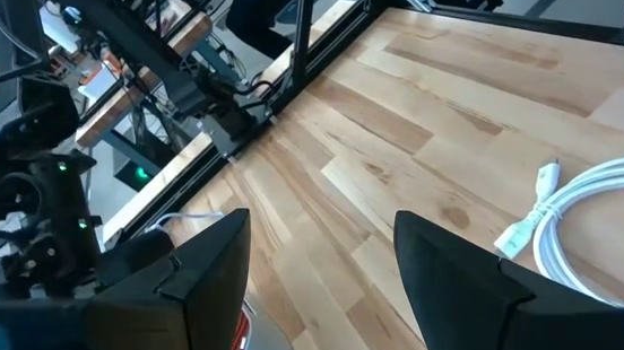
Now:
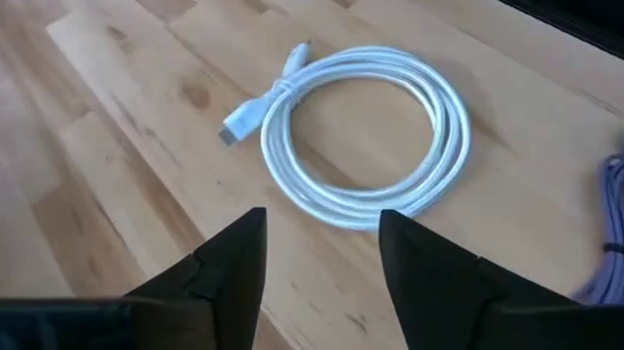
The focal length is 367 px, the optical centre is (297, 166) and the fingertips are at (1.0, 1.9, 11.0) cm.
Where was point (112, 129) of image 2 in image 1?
[392, 248]
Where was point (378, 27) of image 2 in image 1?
out of view
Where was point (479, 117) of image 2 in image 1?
out of view
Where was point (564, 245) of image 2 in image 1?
out of view
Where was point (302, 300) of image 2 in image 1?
out of view
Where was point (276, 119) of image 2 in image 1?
[544, 238]
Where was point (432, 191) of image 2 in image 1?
out of view
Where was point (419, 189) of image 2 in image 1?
out of view
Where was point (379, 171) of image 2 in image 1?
out of view
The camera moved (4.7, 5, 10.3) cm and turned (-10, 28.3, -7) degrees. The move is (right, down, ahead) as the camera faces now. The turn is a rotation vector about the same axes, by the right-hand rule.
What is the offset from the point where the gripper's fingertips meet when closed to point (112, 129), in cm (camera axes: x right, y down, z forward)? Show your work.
Same point in image 1: (392, 248)
Lens distortion: small
Without the rotation = (392, 248) rotated by (10, -28.3, 7) degrees = (200, 181)
Parallax in x = 200 - 112 = 88 px
Pixels from centre = 200 - 297 = -97 px
Depth = (focal length × move right - pixels from centre × move ahead) / parallax = (367 × 4.7 - (-97) × 10.3) / 88 = (1724.9 - (-999.1)) / 88 = 2724 / 88 = 31.0 cm
Right of the camera ≈ -15.8 cm
Down from the camera ≈ -3.2 cm
From the fingertips = (right, down, depth) - fingertips = (-15.8, -3.2, 31.0) - (1.0, 1.9, 11.0) = (-16.8, -5.1, 20.0) cm
Between the fingers? no
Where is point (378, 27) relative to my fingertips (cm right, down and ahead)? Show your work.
Same point in image 1: out of view, so can't triangulate
Depth ≈ 32.5 cm
Right of the camera = (x - centre x) × depth / focal length = (378 - 297) × 32.5 / 367 = 7.2 cm
Down from the camera = (y - centre y) × depth / focal length = (27 - 166) × 32.5 / 367 = -12.3 cm
From the fingertips = (right, down, depth) - fingertips = (7.2, -12.3, 32.5) - (1.0, 1.9, 11.0) = (6.2, -14.2, 21.5) cm
Between the fingers? no
